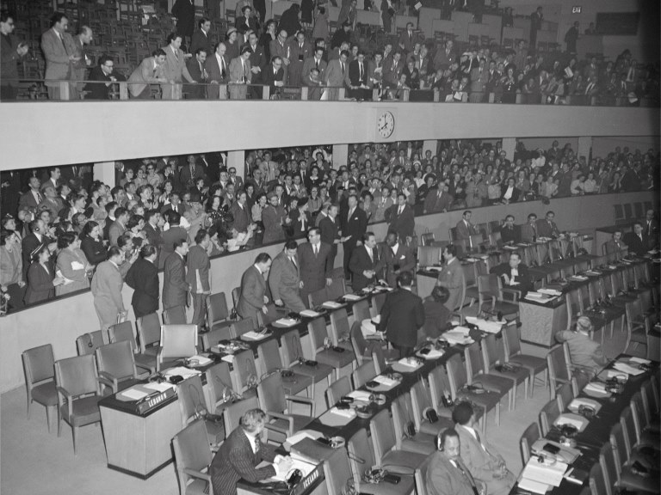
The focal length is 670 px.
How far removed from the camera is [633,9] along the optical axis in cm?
2550

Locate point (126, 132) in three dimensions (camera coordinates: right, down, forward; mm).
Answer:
(-3355, -1886, 11000)

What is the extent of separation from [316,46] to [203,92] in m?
3.46

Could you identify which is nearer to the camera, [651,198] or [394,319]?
[394,319]

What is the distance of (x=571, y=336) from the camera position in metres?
8.66

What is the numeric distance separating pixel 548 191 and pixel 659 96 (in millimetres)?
5989

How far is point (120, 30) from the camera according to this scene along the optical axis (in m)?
14.4

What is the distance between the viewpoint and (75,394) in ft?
24.4

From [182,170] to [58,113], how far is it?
490 cm

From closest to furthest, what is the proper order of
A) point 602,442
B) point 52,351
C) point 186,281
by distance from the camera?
1. point 602,442
2. point 52,351
3. point 186,281

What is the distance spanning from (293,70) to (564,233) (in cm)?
789

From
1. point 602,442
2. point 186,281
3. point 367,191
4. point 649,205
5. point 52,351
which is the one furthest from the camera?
point 649,205

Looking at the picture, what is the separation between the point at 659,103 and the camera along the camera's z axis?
866 inches

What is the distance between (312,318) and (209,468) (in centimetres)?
385

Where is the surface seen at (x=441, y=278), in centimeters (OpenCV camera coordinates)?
(178, 49, 1076)

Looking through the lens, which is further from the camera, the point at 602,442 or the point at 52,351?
the point at 52,351

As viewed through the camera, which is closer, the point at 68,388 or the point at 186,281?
the point at 68,388

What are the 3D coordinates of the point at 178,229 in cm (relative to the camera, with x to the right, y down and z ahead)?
(-234, -28, 1030)

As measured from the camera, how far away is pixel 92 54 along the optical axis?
1386cm

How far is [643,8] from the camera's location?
2541 centimetres

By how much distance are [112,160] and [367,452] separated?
23.0 ft

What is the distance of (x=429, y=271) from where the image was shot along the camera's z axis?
1233 cm

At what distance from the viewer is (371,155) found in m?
18.9
